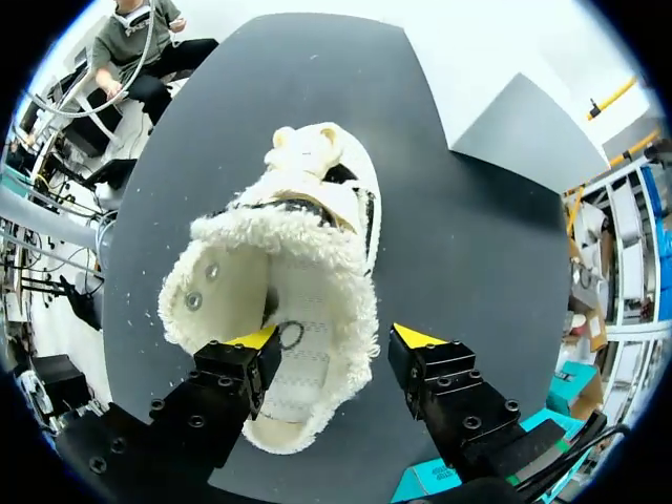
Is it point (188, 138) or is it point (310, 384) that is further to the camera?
point (188, 138)

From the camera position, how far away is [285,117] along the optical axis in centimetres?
20.9

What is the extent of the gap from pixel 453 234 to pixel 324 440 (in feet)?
0.793

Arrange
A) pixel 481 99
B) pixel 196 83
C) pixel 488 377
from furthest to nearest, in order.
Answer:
pixel 196 83
pixel 488 377
pixel 481 99

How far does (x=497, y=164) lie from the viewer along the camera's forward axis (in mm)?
225

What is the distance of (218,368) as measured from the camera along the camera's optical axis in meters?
0.066

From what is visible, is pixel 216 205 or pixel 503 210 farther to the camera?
pixel 503 210

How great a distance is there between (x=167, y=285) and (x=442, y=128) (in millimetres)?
308

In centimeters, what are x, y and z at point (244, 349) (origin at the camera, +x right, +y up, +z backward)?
(-3.9, -4.1, -8.0)

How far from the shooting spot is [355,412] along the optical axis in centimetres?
16.4

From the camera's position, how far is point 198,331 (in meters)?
0.094

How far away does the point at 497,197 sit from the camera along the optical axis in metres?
0.219

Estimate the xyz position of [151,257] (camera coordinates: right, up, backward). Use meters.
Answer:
(-0.190, -0.008, -0.168)

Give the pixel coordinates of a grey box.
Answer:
[525, 126]

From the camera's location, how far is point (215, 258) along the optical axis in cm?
10.1

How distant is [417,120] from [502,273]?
8.18 inches

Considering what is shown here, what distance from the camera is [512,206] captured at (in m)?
0.221

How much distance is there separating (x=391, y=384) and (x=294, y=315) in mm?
110
